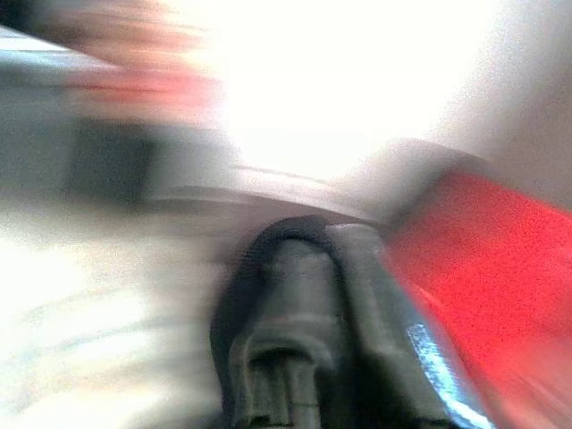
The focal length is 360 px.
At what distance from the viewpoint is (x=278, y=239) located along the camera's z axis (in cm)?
8.7

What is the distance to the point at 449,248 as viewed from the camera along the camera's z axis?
0.89 metres

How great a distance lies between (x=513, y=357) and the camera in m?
0.80

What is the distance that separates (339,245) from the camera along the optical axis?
8.3 centimetres

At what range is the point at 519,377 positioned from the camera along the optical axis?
807 mm

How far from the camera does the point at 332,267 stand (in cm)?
7.5
